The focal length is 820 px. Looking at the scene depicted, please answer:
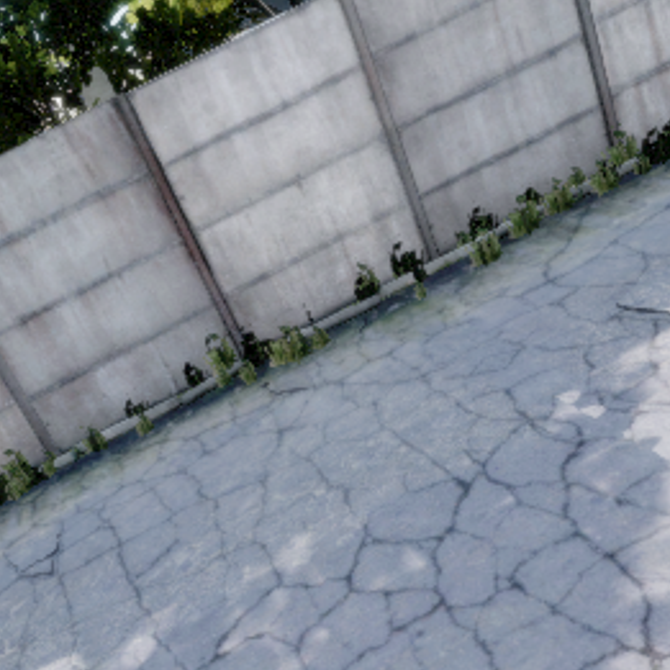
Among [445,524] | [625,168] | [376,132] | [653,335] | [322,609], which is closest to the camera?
[322,609]

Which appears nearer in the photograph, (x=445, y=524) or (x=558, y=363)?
(x=445, y=524)

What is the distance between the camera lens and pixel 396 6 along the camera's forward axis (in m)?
10.5

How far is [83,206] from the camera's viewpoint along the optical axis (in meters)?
9.93

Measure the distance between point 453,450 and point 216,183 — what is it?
4.85 metres

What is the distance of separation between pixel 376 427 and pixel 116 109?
5.01m

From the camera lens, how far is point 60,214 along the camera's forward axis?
9864 millimetres

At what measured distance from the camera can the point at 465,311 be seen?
32.0 ft

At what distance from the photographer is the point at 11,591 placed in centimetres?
785

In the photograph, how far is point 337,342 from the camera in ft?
33.9

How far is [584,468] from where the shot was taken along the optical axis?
6.41 metres

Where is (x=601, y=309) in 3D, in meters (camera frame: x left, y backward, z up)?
(-2.54, -8.58, 0.22)

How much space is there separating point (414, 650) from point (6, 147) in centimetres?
1237

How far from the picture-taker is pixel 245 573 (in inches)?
264

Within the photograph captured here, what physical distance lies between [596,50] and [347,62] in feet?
11.2

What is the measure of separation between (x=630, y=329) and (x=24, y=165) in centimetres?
690

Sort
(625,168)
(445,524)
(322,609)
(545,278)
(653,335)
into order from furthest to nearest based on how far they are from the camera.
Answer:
(625,168)
(545,278)
(653,335)
(445,524)
(322,609)

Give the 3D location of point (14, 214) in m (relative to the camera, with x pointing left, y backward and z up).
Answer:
(3.96, -9.69, 1.47)

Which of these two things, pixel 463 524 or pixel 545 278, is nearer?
pixel 463 524

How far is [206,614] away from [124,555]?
1.63 m

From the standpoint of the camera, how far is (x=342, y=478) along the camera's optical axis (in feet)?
24.6

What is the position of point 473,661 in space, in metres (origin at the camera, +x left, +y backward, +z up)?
(-0.81, -5.09, -2.01)

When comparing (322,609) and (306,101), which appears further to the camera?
(306,101)
